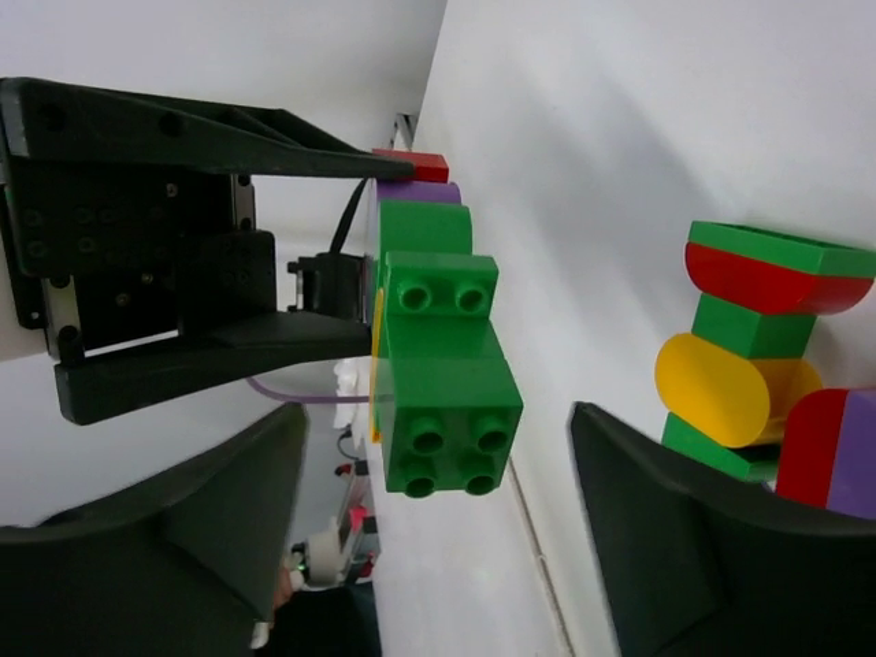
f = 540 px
From the camera's view, is it false that the green brick at (753, 334) is to the left of the gripper?
A. no
B. yes
Answer: B
Suppose the frame gets spun around a half turn. Would the green lego at (427, 284) then be to the right or left of the green brick at (753, 334)?
A. left
B. right
Answer: B
